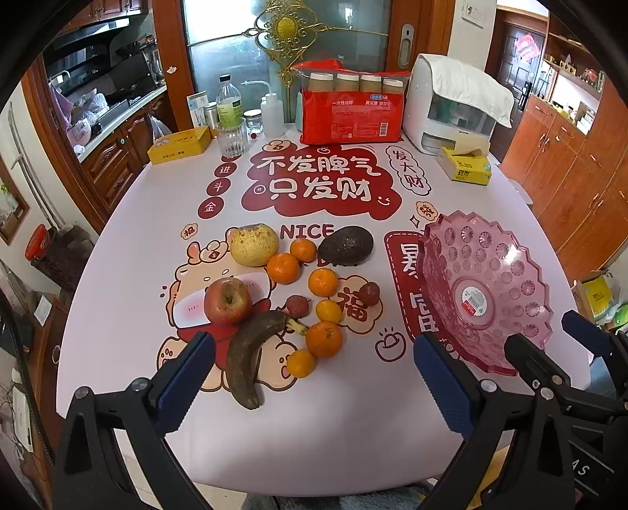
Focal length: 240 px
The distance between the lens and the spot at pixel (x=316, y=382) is 11 in.
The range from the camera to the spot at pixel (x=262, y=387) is 11 in.
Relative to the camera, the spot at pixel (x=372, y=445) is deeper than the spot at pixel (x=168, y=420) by 6 in.
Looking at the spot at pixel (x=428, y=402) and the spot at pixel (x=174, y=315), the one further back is the spot at pixel (x=174, y=315).
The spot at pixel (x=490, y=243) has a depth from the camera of 14 in.
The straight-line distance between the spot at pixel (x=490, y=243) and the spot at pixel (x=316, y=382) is 15 in.
